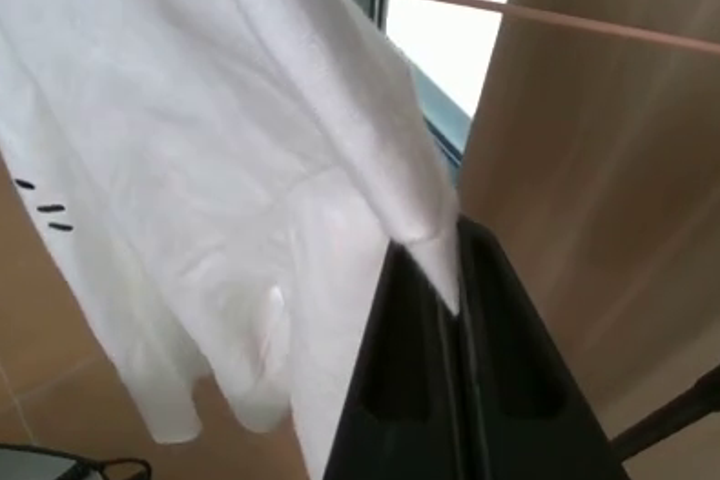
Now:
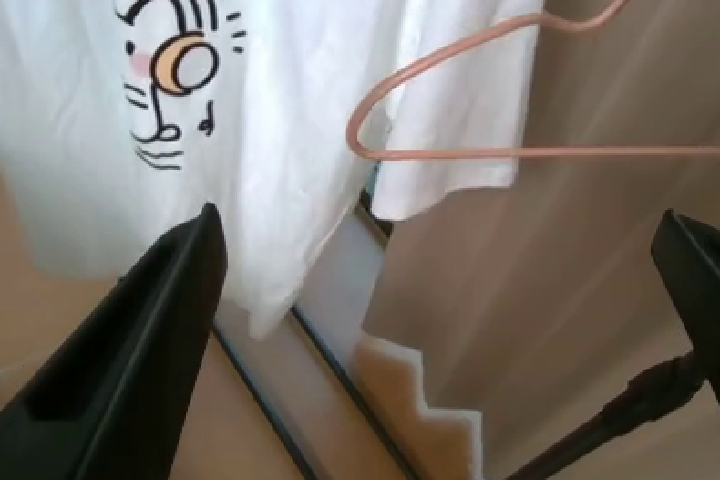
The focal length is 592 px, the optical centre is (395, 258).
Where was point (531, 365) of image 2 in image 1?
[606, 332]
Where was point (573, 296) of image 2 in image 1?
[649, 258]
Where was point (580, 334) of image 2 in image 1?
[659, 298]
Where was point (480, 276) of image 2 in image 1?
[547, 243]
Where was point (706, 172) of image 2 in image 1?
out of view
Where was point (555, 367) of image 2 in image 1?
[632, 334]
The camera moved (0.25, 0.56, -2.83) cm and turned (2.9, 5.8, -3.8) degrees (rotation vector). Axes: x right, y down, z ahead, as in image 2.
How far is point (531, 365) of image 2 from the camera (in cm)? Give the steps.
In image 1: (606, 332)
Lens distortion: small
Corrected for the turn = (606, 332) rotated by (-2.9, -5.8, 3.8) degrees = (536, 372)
Disparity in y = 372 - 365 = 7 px, too small to triangulate
Estimated depth ≈ 98.4 cm
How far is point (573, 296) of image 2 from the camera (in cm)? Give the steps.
In image 1: (649, 258)
Lens distortion: small
Corrected for the turn = (649, 258) rotated by (-2.9, -5.8, 3.8) degrees = (580, 302)
Disparity in x = 580 - 573 = 7 px, too small to triangulate
Estimated depth ≈ 83.0 cm
